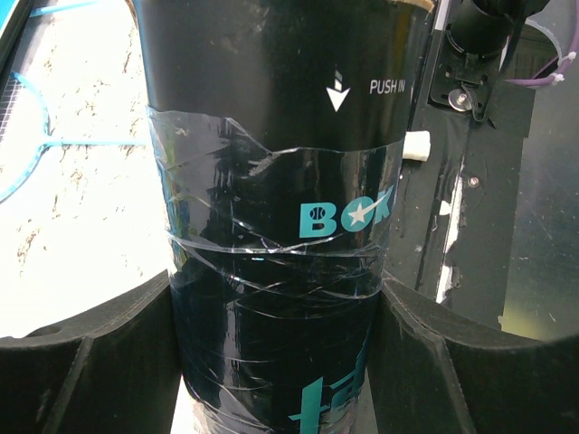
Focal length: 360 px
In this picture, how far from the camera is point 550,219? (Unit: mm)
Around 357 mm.
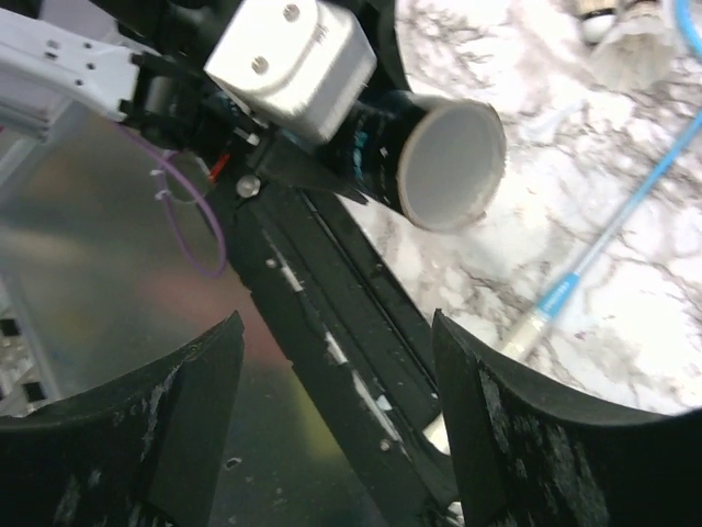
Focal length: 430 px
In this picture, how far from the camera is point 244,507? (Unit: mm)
Around 502 mm.
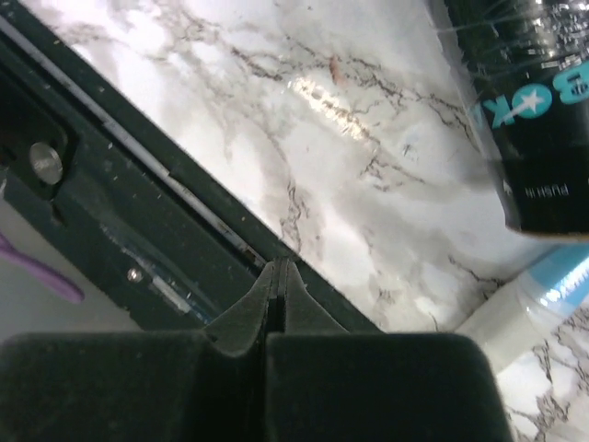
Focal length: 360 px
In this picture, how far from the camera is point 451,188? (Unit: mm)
Around 167 mm.
